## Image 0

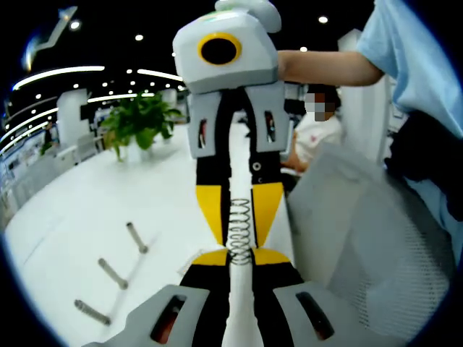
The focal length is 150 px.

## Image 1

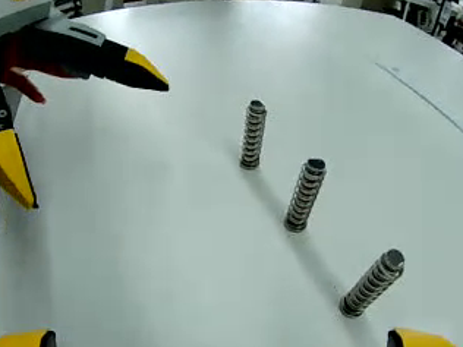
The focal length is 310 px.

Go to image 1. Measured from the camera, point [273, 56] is 45.7 centimetres away.
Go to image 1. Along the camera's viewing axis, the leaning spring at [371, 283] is 14.9 centimetres out.
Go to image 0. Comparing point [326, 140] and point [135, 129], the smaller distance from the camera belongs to point [135, 129].
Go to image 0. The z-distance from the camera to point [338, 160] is 22.4 centimetres.
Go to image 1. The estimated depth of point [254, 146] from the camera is 24.7 centimetres.
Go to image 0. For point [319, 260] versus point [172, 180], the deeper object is point [172, 180].
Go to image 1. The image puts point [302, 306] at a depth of 17.4 centimetres.
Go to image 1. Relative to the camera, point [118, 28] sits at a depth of 54.1 centimetres.
